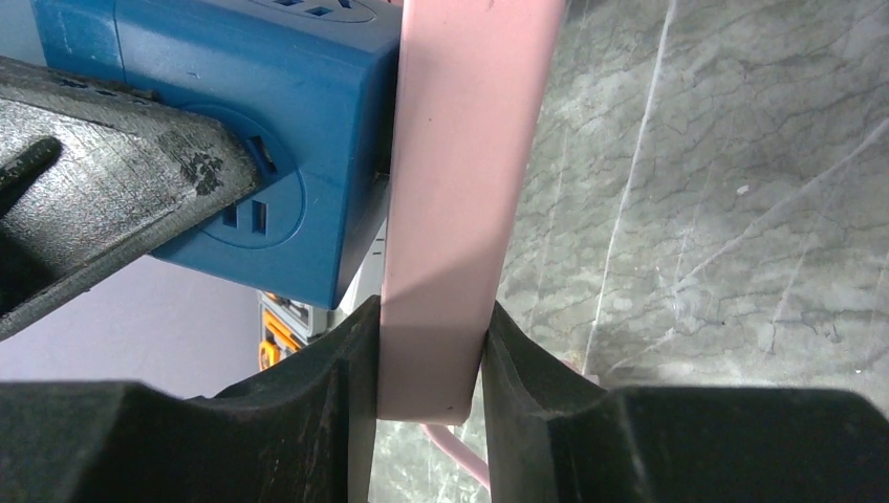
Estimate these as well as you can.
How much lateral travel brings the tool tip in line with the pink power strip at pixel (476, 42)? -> Right: 1.0 centimeters
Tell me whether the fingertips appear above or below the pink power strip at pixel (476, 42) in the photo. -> Below
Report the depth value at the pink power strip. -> Approx. 7.9 centimeters
